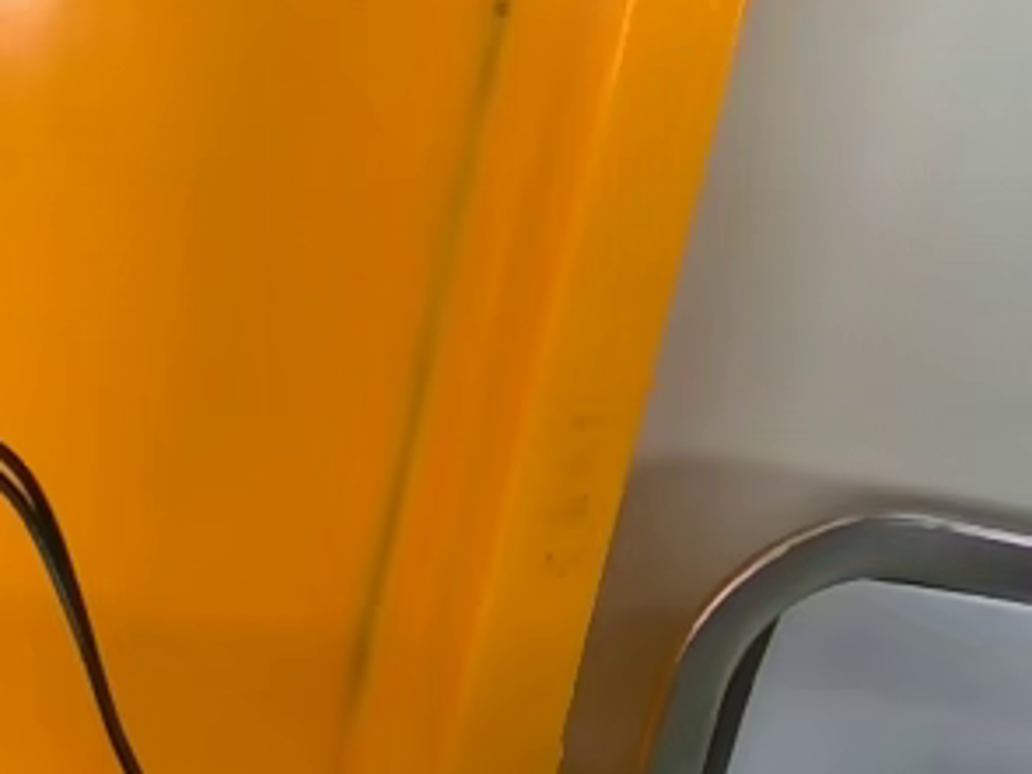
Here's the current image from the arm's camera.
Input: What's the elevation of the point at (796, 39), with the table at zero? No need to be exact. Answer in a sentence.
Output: The point at (796, 39) is 0 mm above the table.
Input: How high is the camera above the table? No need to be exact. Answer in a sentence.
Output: The camera is 240 mm above the table.
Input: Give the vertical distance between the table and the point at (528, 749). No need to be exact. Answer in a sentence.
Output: Measured up from the table, the point at (528, 749) is at 67 mm.
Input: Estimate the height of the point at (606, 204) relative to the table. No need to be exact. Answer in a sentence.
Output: Measured up from the table, the point at (606, 204) is at 68 mm.
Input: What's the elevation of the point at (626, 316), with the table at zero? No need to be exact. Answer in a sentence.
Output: The point at (626, 316) is 68 mm above the table.
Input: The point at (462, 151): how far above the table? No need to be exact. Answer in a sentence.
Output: The point at (462, 151) is 0 mm above the table.
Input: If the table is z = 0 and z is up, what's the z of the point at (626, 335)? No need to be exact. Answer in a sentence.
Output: The point at (626, 335) is 68 mm above the table.
